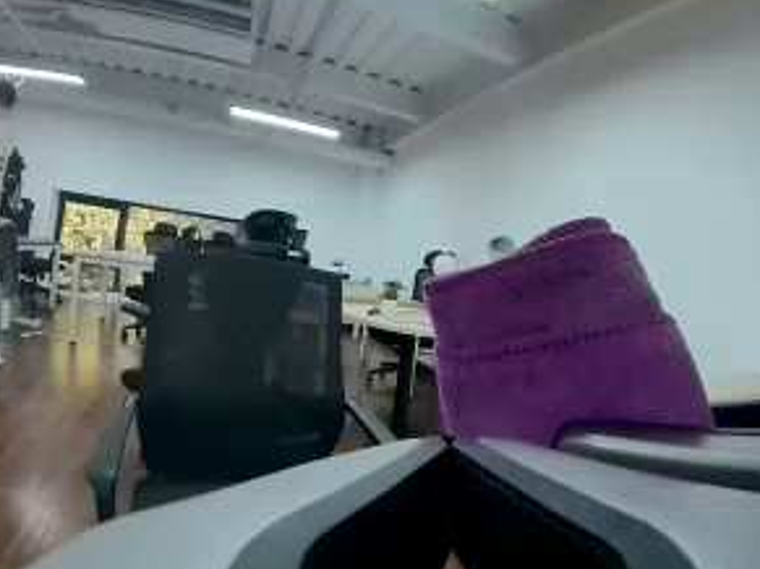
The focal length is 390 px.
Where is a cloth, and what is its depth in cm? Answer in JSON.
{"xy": [565, 335], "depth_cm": 11.9}
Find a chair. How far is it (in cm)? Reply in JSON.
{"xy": [228, 364], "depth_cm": 84.6}
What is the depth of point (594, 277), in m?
0.122
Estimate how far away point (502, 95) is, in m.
3.167
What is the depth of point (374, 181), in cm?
550.2
